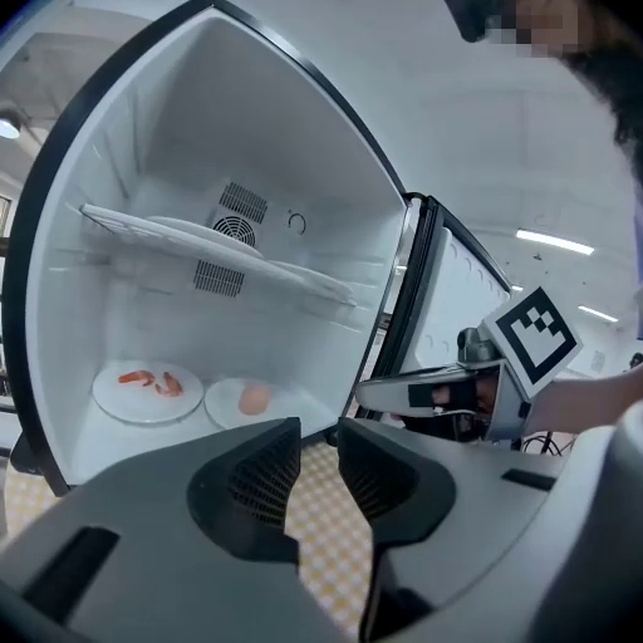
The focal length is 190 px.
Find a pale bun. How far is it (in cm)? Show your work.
Pixel: (250, 402)
Edge pixels: (254, 383), (254, 415)
Size in pixels = 415 − 383 = 32 px
True size ≈ 4.6 cm
Depth = focal length × true size / size in pixels = 190 × 4.6 / 32 = 27.3 cm
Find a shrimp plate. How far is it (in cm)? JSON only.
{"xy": [146, 388], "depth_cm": 20.1}
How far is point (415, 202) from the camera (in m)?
0.284
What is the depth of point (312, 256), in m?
0.413
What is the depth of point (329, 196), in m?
0.320
